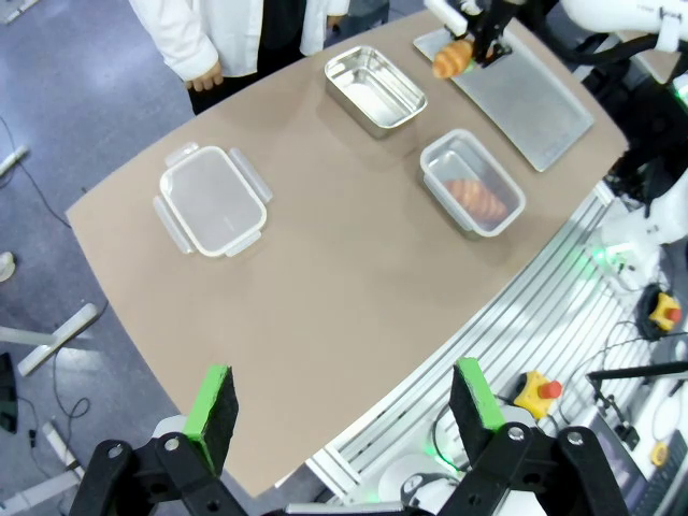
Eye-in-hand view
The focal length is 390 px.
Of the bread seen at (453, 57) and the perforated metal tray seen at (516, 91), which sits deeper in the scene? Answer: The perforated metal tray.
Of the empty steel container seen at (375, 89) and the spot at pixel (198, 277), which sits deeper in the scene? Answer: The empty steel container seen at (375, 89).
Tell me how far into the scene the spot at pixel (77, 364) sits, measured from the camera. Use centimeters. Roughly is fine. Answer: Maybe 127 cm.
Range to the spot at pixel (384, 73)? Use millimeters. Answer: I'd estimate 714 mm.
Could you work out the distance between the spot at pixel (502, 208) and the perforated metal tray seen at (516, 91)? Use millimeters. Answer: About 344 mm.
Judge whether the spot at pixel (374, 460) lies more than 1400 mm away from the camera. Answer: no
